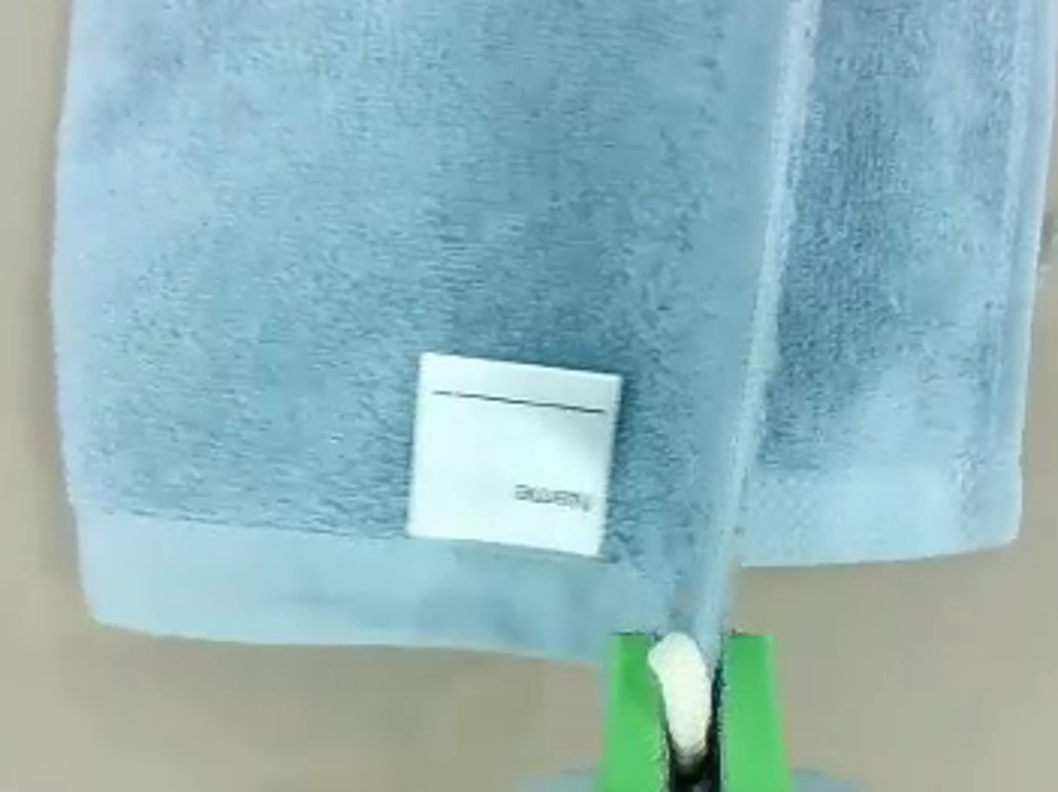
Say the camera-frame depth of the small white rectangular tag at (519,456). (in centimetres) 19.2 centimetres, roughly.
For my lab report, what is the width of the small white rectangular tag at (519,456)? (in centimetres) roughly 3.5 centimetres
